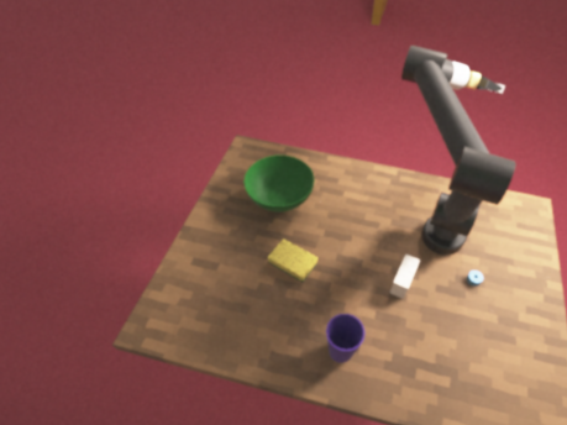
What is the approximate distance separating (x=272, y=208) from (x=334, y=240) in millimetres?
171

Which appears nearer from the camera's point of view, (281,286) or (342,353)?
(342,353)

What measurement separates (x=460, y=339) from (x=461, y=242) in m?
0.23

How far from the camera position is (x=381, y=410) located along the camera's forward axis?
697 millimetres

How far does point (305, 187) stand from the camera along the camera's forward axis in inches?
40.40

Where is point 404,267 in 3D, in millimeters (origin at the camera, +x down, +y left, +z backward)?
(123, -272, -826)

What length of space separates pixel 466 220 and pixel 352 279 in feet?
0.94

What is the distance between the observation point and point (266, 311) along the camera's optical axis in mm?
836

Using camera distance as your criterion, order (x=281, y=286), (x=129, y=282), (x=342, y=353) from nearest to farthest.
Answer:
(x=342, y=353) < (x=281, y=286) < (x=129, y=282)

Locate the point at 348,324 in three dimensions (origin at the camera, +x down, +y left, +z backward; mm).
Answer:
(218, -130, -731)

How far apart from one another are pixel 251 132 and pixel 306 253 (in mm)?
1785

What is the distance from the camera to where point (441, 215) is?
826 mm

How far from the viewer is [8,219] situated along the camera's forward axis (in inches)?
86.16

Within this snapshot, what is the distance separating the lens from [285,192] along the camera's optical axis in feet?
3.42

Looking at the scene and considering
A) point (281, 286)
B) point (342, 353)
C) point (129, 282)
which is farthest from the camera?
point (129, 282)

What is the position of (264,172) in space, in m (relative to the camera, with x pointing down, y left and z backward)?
(-0.108, 0.045, -1.056)

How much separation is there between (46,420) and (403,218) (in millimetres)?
1559

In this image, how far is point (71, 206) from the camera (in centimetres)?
222.3

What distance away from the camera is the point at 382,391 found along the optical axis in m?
0.72

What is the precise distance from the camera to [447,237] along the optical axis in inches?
34.45

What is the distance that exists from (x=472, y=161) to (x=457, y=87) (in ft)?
1.39

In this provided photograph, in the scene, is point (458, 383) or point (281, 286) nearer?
point (458, 383)
